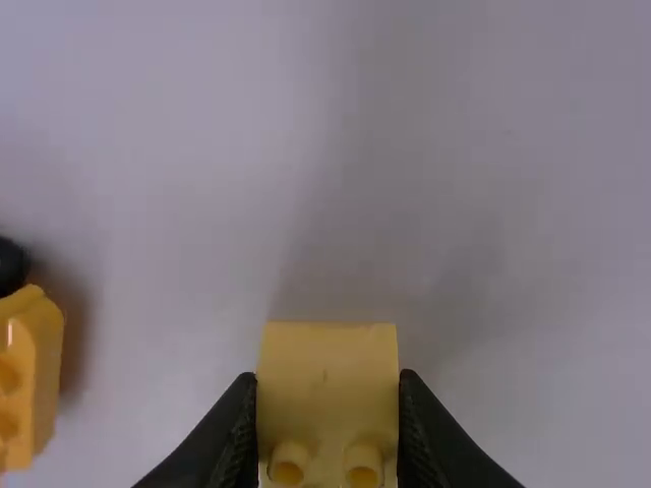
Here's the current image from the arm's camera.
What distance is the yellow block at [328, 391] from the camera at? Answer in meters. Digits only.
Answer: 0.085
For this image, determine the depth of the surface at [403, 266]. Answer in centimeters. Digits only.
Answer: 9.1
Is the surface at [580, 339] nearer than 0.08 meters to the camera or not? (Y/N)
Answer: N
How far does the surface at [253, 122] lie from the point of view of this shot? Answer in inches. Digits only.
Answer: 3.2
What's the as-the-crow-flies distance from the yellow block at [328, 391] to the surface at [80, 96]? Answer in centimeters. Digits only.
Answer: 8.0
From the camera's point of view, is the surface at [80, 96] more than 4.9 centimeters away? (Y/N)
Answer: Y
